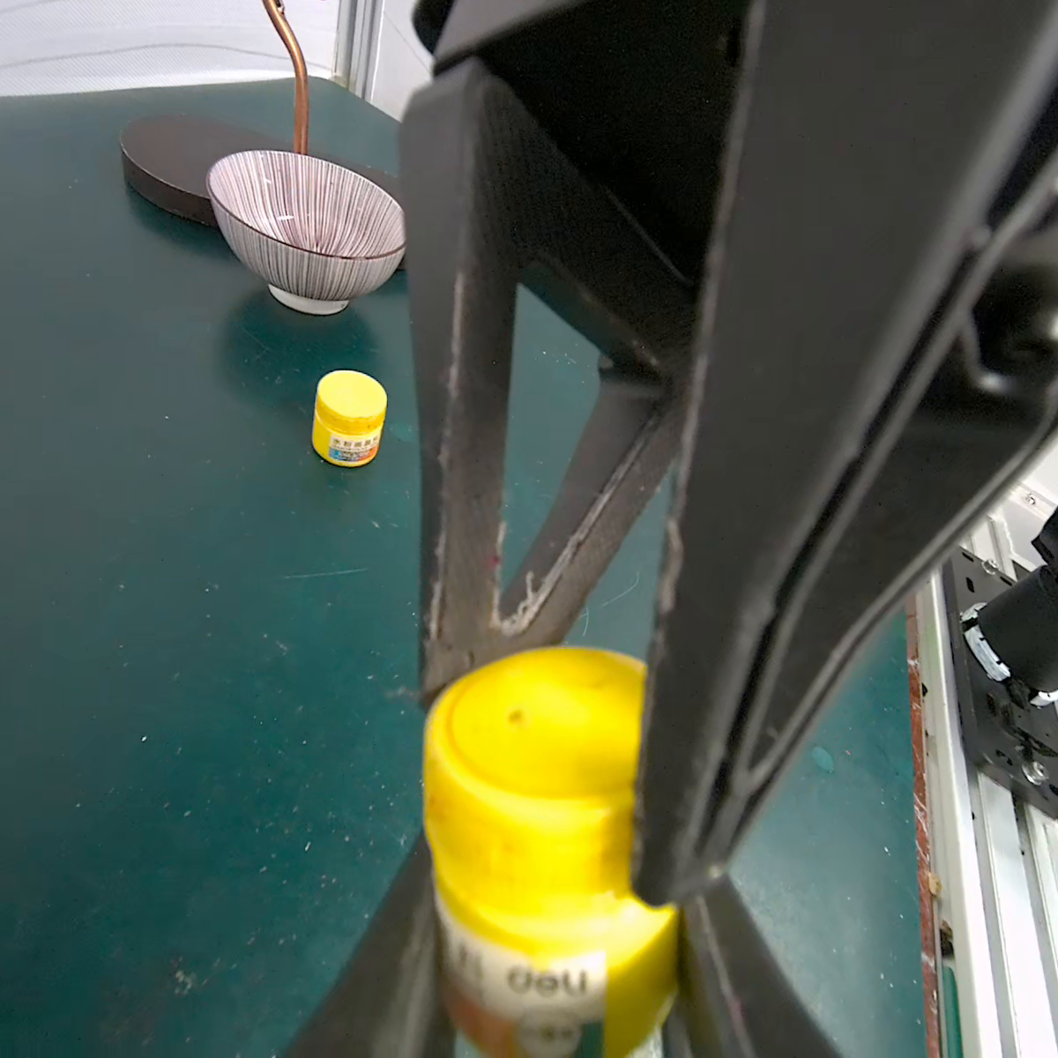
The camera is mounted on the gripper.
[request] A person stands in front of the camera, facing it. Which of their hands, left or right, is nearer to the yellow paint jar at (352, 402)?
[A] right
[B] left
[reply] [A]
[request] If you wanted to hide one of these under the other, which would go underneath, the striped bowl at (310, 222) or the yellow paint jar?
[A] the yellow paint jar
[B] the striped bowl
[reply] [A]
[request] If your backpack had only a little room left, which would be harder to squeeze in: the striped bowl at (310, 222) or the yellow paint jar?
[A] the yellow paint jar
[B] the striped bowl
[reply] [B]
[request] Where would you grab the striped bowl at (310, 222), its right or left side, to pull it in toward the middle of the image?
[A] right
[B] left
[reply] [A]
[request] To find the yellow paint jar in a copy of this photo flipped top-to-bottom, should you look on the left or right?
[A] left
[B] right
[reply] [A]
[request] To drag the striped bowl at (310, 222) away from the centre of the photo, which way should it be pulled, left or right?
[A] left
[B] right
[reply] [A]
